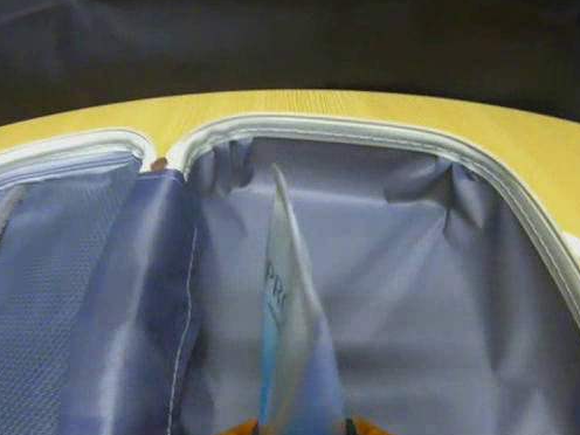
the spot at <496, 15> depth value:
14 in
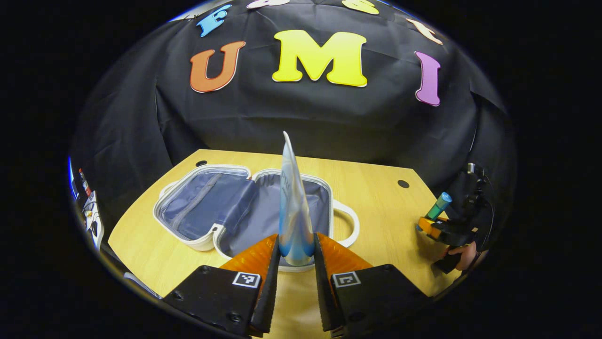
the spot at <319, 102> depth value:
20 in
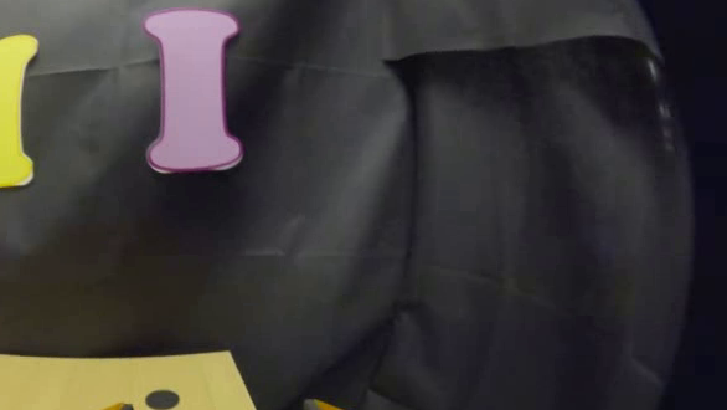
the spot at <525, 271> depth value:
29 in
